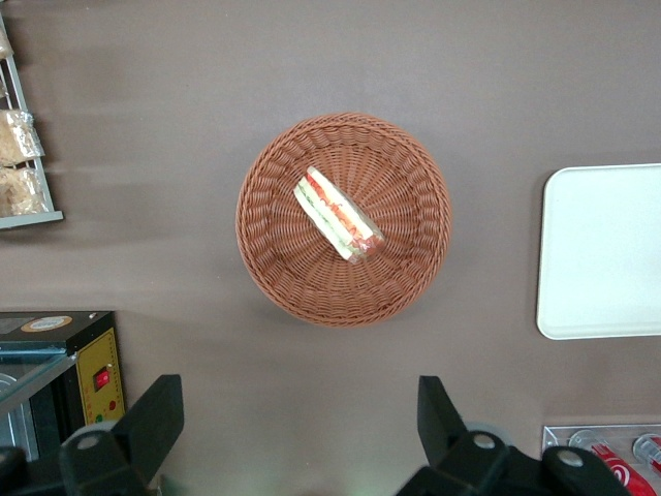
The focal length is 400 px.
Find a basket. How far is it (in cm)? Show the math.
Position in the image: (271, 251)
Endpoints: (235, 219), (450, 219)
Size in the image = 450 - 235 = 215 px
Physical size ~ 29.1 cm
Distance = focal length * physical size / size in the image = 400 * 29.1 / 215 = 54.1 cm
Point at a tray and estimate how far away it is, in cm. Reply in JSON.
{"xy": [601, 251], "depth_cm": 60.3}
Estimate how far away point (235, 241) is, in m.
0.61
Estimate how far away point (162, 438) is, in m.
0.13
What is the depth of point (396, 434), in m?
0.67
